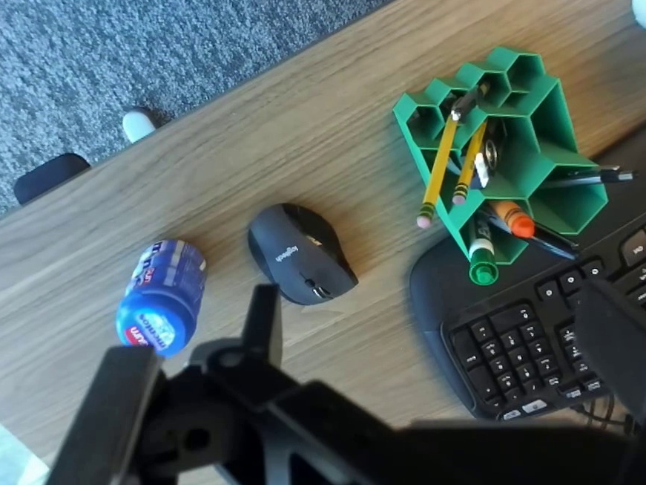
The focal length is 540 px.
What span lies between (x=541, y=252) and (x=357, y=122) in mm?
193

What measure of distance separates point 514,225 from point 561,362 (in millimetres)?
203

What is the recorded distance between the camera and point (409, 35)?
0.40 meters

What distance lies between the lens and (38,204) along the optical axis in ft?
1.47

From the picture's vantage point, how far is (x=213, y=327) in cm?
51.1

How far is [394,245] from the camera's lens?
1.587 ft

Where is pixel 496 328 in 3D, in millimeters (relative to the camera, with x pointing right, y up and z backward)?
(154, -76, -479)

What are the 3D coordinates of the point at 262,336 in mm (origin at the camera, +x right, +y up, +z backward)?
(-14, -22, -126)

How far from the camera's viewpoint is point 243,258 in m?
0.48

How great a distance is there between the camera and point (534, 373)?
492 millimetres

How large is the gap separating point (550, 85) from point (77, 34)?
3.314ft

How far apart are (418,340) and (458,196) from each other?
251 millimetres

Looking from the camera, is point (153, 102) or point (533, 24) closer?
point (533, 24)

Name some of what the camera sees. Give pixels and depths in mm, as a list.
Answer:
- green-capped marker (483, 264): 362 mm
- blue gum bottle (163, 298): 384 mm
- dark Logitech mouse (297, 252): 439 mm
- black keyboard (512, 365): 491 mm

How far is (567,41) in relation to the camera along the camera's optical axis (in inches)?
16.23

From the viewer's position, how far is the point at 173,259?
0.43 meters

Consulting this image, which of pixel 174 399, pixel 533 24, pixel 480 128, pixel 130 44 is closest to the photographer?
pixel 174 399

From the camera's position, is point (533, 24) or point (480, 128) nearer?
point (480, 128)
